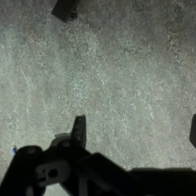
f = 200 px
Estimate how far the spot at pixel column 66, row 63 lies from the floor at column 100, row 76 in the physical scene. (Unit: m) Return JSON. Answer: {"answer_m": 0.175}
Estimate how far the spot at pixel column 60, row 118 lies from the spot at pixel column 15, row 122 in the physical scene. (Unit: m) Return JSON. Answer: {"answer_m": 0.259}
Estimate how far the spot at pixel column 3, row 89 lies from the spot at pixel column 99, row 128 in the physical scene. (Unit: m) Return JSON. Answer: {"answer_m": 0.534}
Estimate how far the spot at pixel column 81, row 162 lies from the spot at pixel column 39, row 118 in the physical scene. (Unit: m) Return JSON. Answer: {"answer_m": 0.985}
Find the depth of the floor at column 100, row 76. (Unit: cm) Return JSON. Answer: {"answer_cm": 91.9}
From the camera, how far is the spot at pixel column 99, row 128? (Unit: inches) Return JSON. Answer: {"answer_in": 38.5}
